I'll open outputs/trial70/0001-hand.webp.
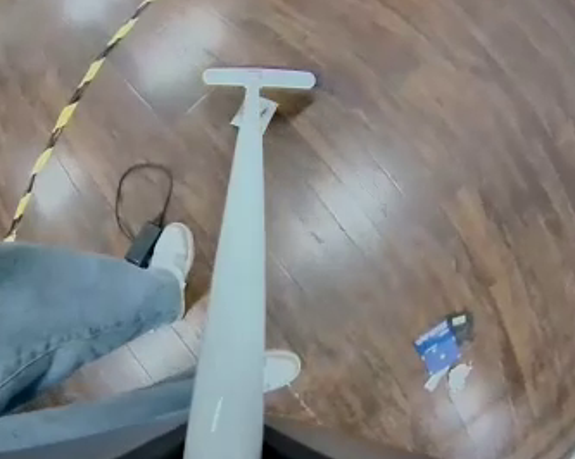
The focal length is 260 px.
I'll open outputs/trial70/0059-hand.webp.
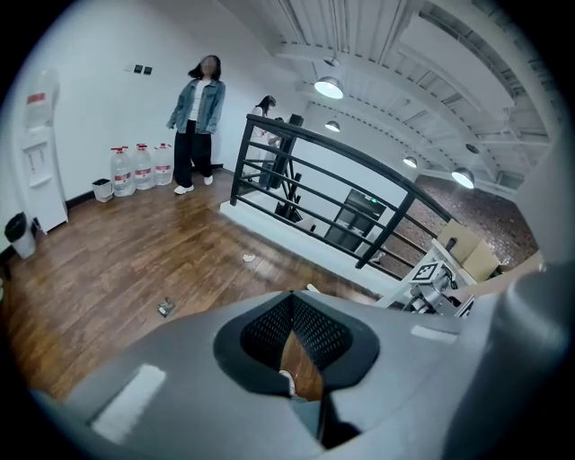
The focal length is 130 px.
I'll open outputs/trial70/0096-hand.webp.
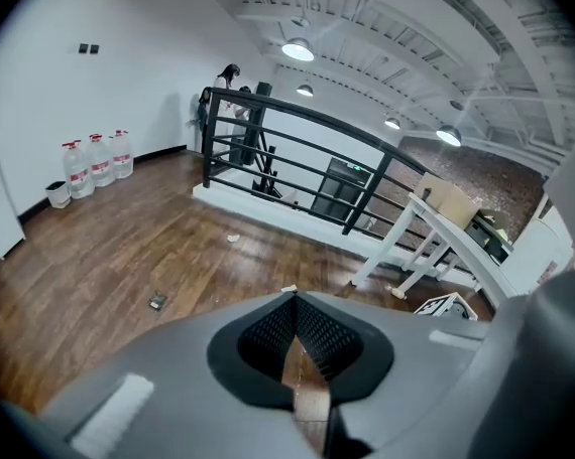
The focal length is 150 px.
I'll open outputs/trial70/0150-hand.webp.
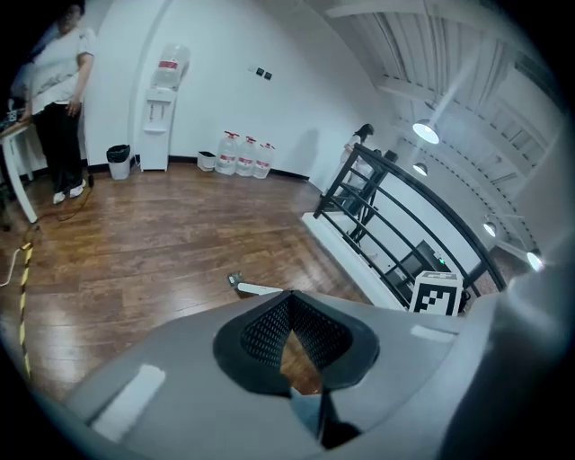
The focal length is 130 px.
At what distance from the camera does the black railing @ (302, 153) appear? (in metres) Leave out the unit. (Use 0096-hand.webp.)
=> 4.574
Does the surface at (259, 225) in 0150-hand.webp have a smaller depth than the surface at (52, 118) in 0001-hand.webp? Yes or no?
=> No
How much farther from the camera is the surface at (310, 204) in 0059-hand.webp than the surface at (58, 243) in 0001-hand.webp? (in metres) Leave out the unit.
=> 4.605
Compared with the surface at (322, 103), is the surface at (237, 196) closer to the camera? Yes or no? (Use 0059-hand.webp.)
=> Yes
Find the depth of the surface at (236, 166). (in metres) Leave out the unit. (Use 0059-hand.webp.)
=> 1.167
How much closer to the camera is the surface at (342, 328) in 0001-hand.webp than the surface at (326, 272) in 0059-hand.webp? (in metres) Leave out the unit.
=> 0.573
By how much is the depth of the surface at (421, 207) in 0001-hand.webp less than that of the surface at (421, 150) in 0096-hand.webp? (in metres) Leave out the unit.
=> 3.123
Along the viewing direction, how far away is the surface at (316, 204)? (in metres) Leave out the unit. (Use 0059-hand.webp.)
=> 5.192
